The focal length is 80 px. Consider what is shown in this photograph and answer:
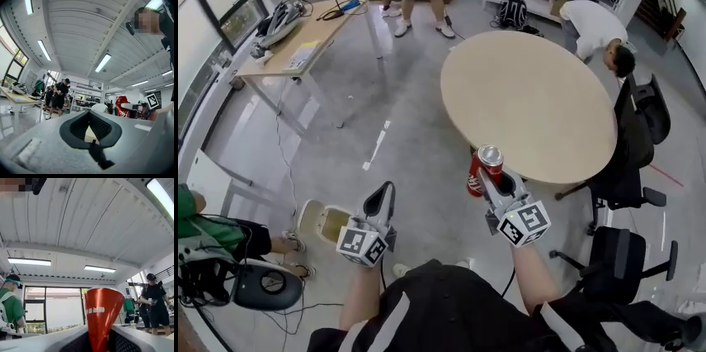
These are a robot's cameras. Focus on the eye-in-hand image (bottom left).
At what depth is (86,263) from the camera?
3069mm

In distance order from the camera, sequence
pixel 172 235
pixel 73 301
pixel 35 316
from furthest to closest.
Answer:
pixel 73 301, pixel 35 316, pixel 172 235

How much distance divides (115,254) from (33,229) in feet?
7.856

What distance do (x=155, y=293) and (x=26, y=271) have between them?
13.788 feet

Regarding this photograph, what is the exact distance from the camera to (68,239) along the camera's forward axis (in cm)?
216.9

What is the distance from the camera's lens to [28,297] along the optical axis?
3.194 metres

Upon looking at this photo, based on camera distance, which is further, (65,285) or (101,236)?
(65,285)

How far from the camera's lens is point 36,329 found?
8.480ft

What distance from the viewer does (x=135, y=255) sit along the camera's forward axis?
9.380 feet

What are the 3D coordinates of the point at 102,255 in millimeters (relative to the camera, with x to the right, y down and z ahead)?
(493, -328, 2754)

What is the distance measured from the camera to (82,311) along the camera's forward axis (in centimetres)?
358.6

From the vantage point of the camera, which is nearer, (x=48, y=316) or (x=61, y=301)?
(x=48, y=316)

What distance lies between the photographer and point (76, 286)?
4.122 meters

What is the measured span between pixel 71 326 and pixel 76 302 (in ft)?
3.586

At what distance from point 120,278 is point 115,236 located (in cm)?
295.1

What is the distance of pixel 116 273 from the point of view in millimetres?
4006

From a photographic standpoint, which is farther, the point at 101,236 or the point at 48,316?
the point at 48,316

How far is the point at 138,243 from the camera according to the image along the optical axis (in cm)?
232.6

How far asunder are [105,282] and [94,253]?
238.7 cm

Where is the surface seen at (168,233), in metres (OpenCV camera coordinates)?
(2.406, -1.122, 1.878)

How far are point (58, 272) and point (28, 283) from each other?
1384mm

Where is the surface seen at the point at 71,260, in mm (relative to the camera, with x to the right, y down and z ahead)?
(-513, -145, 2888)

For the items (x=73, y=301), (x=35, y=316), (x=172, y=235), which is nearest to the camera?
(x=172, y=235)
